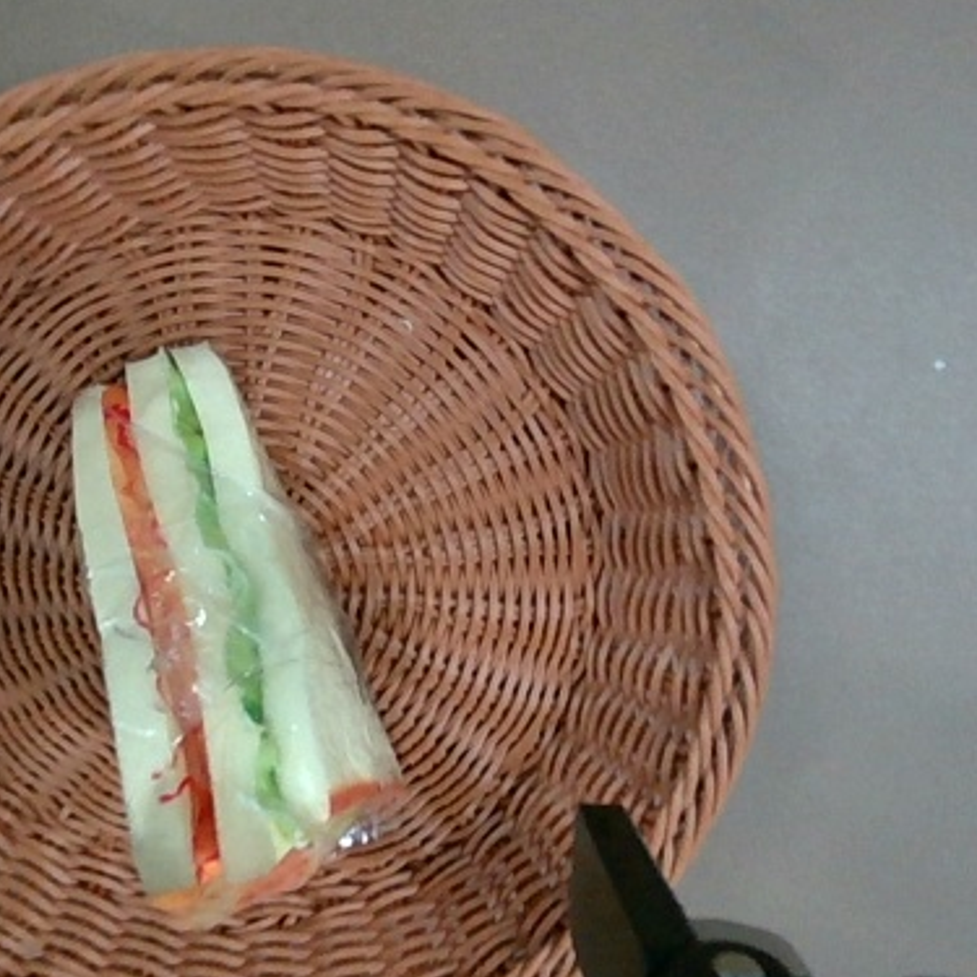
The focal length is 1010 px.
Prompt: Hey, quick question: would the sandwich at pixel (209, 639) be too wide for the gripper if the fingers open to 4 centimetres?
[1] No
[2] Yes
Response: 2

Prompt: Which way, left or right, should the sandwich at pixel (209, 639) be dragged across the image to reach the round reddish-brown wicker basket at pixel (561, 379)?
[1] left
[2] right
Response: 2

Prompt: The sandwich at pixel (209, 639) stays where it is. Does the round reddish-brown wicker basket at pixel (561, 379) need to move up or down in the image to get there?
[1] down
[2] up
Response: 1

